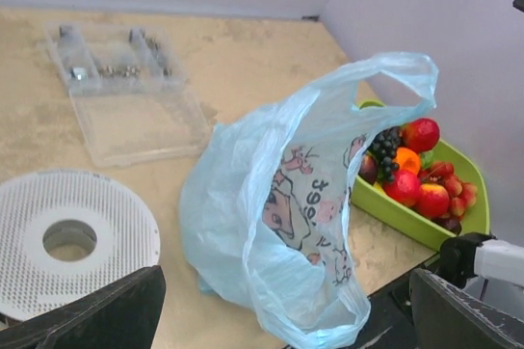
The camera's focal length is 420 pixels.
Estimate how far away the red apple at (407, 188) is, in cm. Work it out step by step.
True size ≈ 6.9 cm
Edge pixels: (392, 178), (419, 196)
Apparent size = √((419 - 392)² + (196 - 178)²) = 32 px
Depth = focal length · true size / apparent size = 420 · 6.9 / 32 = 90.6 cm
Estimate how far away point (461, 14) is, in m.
0.907
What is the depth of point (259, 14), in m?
1.048
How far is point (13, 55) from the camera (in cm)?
64.0
